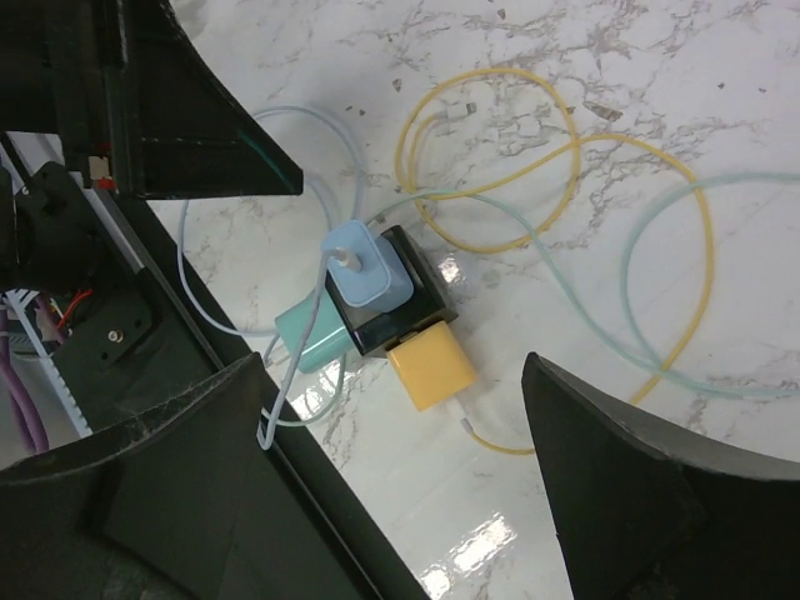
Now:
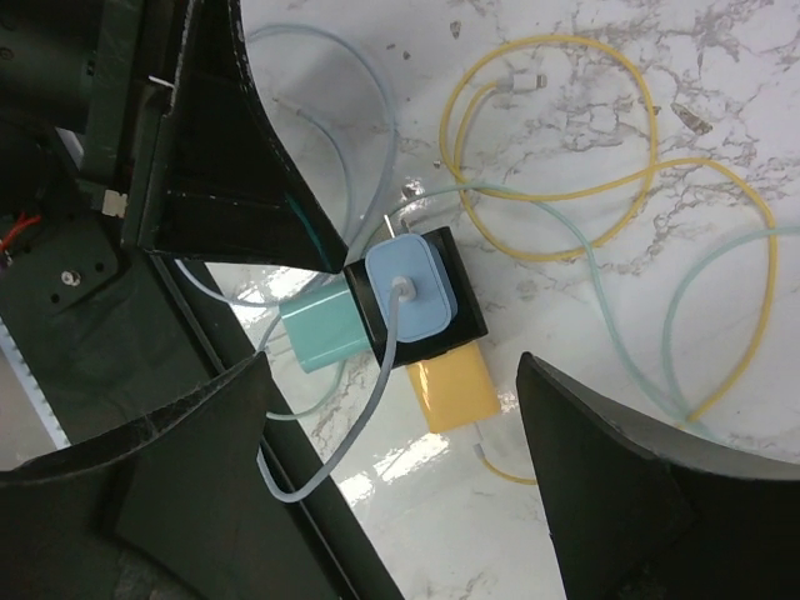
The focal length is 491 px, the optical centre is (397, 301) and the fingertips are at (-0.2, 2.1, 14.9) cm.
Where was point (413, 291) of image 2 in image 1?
[359, 264]
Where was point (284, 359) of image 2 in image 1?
[286, 368]
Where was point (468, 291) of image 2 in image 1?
[423, 274]
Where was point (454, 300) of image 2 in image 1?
[401, 274]
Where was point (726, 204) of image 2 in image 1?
[650, 172]
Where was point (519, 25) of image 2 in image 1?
[446, 71]
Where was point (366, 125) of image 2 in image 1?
[337, 171]
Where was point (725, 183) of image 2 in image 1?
[645, 155]
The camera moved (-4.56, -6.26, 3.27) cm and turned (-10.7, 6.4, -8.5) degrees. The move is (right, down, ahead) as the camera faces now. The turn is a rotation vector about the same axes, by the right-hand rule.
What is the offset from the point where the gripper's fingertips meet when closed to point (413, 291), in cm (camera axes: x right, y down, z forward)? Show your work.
Same point in image 1: (359, 264)
Lens distortion: small
Without the rotation = (359, 264) rotated by (10.7, -6.4, 8.5) degrees = (314, 159)
Shift in y = 159 - 291 = -132 px
Pixels from centre = 159 - 301 = -142 px
Depth = (focal length · move down - pixels from centre · move ahead) / shift = (491 · (-6.26) - (-142) · 3.27) / (-132) = (-3073.66 - (-464.34)) / (-132) = -2609.32 / (-132) = 19.8 cm
Right of the camera = (x - centre x) · depth / focal length = (413 - 397) · 19.8 / 491 = 0.6 cm
Down from the camera = (y - centre y) · depth / focal length = (291 - 301) · 19.8 / 491 = -0.4 cm
From the fingertips = (right, down, depth) - fingertips = (0.6, -0.4, 19.8) - (-0.2, 2.1, 14.9) = (0.8, -2.5, 4.9) cm
Between the fingers? no
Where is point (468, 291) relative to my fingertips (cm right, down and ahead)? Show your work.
Same point in image 1: (423, 274)
Lens distortion: small
Without the rotation = (423, 274) rotated by (10.7, -6.4, 8.5) degrees = (379, 180)
Shift in y = 180 - 291 = -111 px
Pixels from centre = 180 - 301 = -121 px
Depth = (focal length · move down - pixels from centre · move ahead) / shift = (491 · (-6.26) - (-121) · 3.27) / (-111) = (-3073.66 - (-395.67)) / (-111) = -2677.99 / (-111) = 24.1 cm
Right of the camera = (x - centre x) · depth / focal length = (468 - 397) · 24.1 / 491 = 3.5 cm
Down from the camera = (y - centre y) · depth / focal length = (291 - 301) · 24.1 / 491 = -0.5 cm
From the fingertips = (right, down, depth) - fingertips = (3.5, -0.5, 24.1) - (-0.2, 2.1, 14.9) = (3.7, -2.6, 9.2) cm
Between the fingers? no
